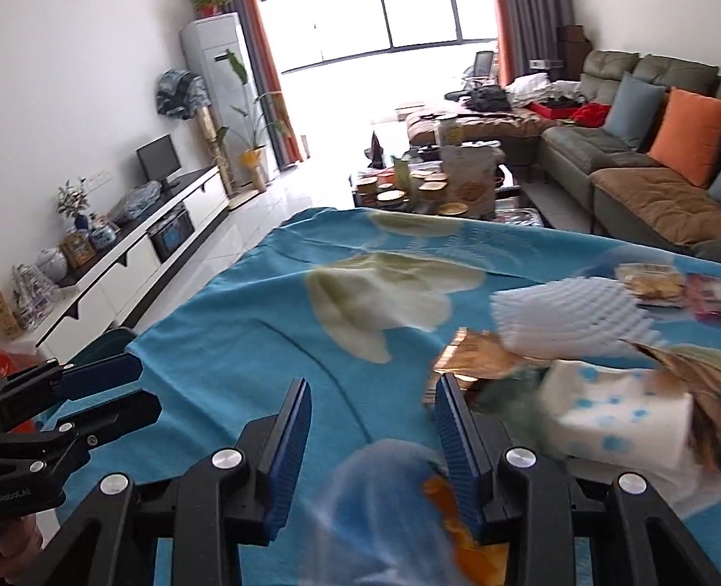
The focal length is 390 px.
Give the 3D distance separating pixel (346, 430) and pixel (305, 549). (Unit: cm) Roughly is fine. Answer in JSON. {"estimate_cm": 8}
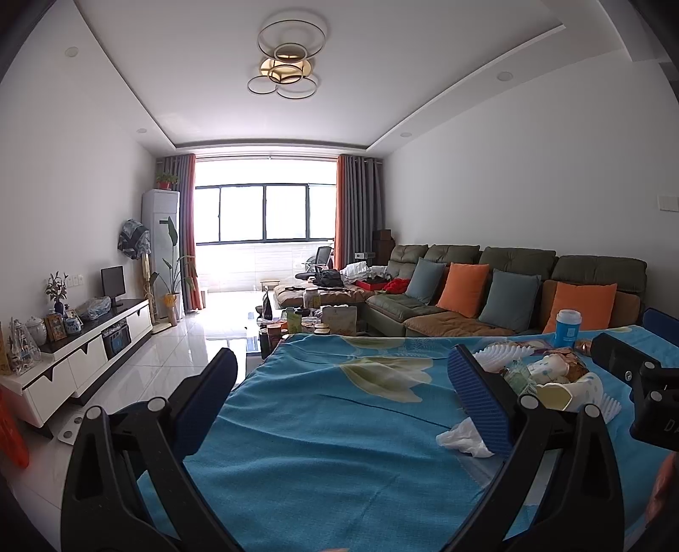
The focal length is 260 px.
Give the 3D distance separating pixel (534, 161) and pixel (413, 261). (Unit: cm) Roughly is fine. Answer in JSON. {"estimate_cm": 171}
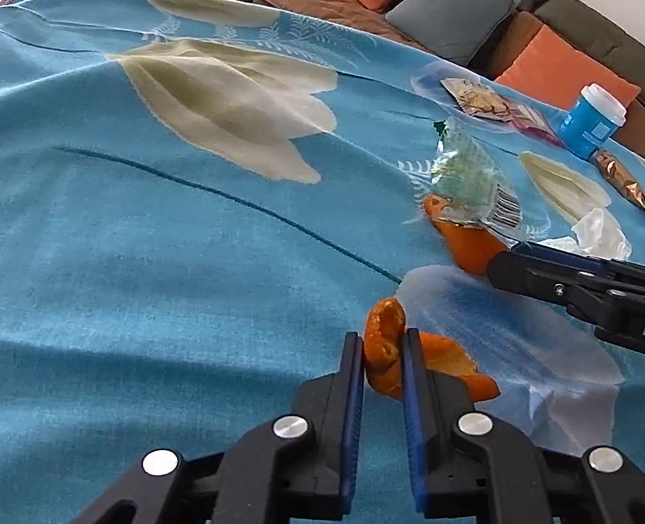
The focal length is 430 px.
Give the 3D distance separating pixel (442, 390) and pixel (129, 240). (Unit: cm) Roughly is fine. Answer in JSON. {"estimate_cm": 12}
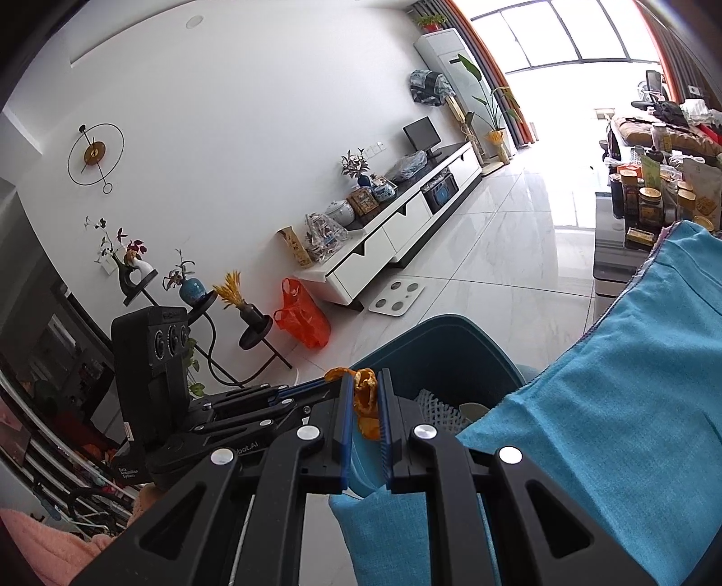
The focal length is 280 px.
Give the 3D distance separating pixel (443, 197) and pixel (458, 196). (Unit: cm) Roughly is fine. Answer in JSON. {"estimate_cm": 23}
